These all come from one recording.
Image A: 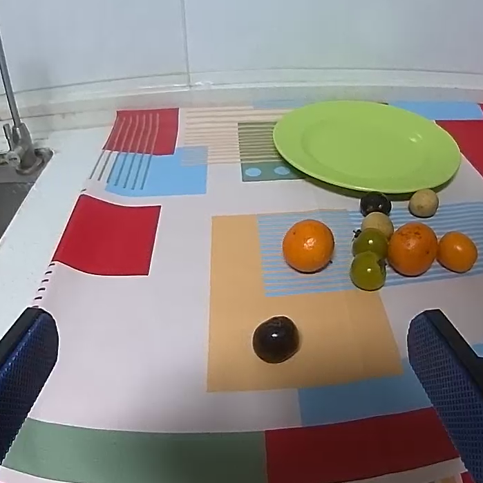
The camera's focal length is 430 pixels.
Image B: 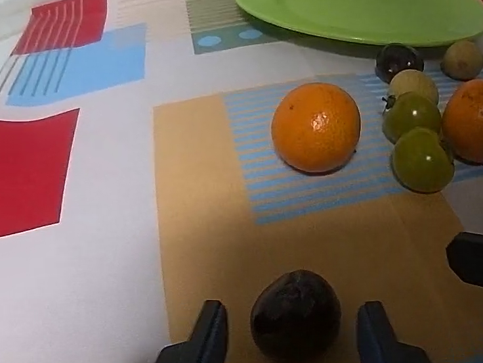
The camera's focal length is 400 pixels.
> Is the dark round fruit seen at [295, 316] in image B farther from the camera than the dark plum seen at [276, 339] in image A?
no
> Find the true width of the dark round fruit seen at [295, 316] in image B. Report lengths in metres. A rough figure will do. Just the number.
0.03
